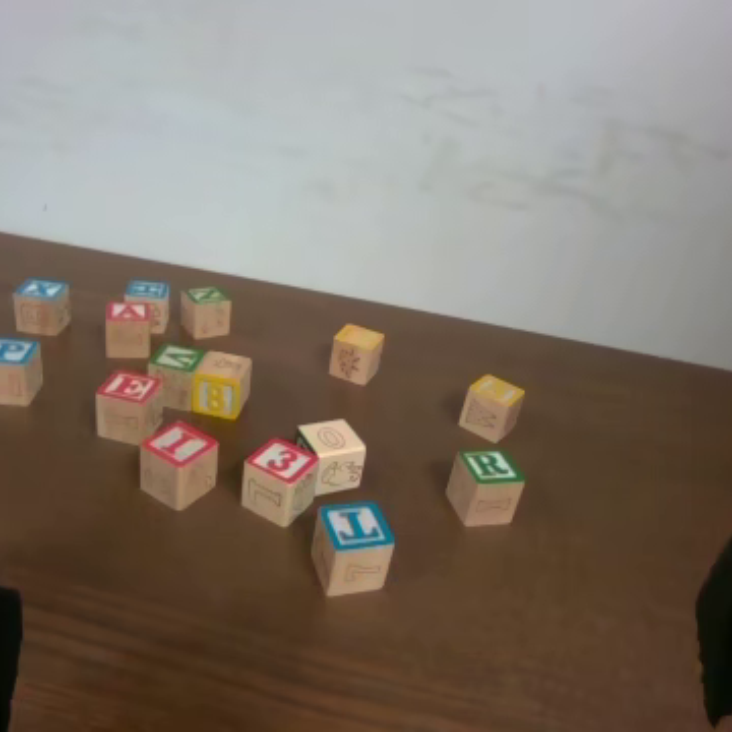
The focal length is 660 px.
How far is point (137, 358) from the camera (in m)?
0.48
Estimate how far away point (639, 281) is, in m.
0.59
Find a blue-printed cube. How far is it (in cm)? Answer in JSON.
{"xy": [11, 362], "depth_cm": 39.6}
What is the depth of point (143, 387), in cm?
39.3
